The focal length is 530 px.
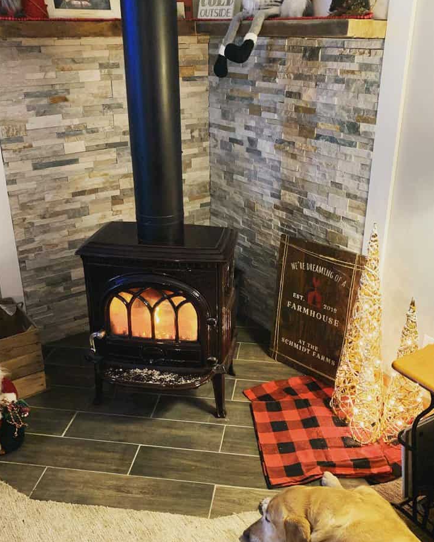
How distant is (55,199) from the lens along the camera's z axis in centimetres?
252

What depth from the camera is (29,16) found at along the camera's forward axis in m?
2.13

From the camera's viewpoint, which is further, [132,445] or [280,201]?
[280,201]

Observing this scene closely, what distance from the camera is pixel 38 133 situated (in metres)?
2.38

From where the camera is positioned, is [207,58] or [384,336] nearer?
[384,336]

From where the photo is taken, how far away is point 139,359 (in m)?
2.16

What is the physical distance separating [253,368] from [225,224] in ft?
2.83

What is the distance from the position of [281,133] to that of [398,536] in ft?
5.48

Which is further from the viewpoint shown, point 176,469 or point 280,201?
point 280,201

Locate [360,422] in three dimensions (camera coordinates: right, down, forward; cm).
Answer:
(56, 59, 210)

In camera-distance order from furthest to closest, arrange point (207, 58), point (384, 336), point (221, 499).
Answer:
point (207, 58)
point (384, 336)
point (221, 499)

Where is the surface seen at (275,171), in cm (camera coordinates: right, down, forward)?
(28, -47, 252)

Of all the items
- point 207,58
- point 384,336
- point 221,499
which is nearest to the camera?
point 221,499

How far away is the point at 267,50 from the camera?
2.34 meters

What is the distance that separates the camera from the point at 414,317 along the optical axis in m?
1.90

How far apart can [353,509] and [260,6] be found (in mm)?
1904

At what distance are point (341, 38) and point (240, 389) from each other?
5.01 feet

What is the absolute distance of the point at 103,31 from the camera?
227cm

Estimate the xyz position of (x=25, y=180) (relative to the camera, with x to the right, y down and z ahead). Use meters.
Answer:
(-0.87, -0.42, 2.42)

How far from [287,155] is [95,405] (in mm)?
1402

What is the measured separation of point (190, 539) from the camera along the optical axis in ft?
5.68

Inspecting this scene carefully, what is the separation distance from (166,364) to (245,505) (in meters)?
0.61

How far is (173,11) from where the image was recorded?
1.85 m
